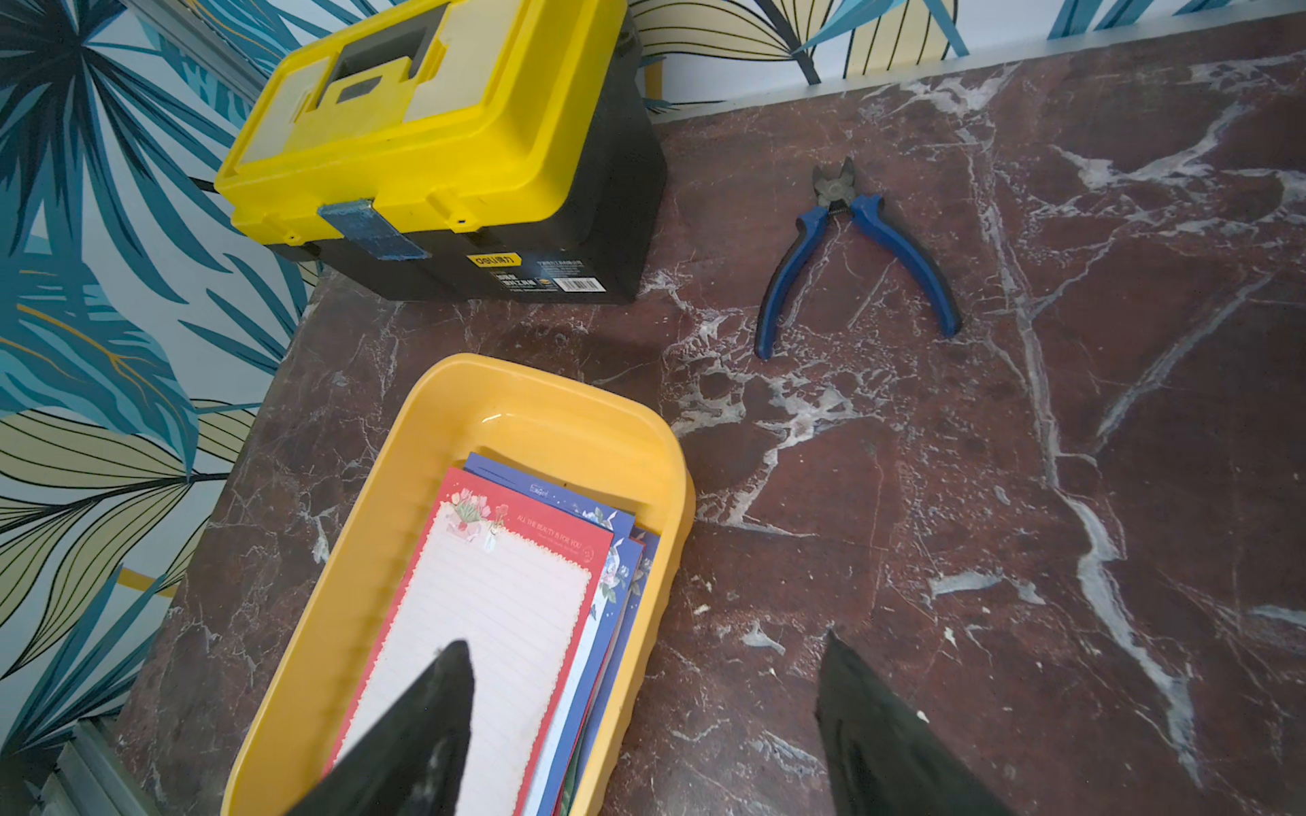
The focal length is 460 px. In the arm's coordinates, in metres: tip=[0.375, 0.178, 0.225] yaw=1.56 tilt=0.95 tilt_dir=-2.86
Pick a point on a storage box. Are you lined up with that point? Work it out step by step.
Storage box: at (446, 154)
Spot straight below the gripper: (778, 642)
Offset right in the picture ≈ -0.137 m
Offset up in the picture ≈ 0.238 m
Picture right, in the arm's axes = (cos(yaw), sin(yaw)) = (cos(1.56), sin(1.56)) = (0.011, 1.000)
Picture up, in the arm's axes = (-sin(yaw), cos(yaw)) = (-1.000, 0.011)
Move = offset right × picture right + offset up × picture up = -0.137 × (0.011, 1.000) + 0.238 × (-1.000, 0.011) = (-0.240, -0.134) m
New position = tip + move = (0.375, 0.178) + (-0.240, -0.134) = (0.135, 0.044) m
Length of the move = √((-0.240)² + (-0.134)²) = 0.275 m
Lined up (within 0.02 m)? 0.275 ≥ 0.02, so no
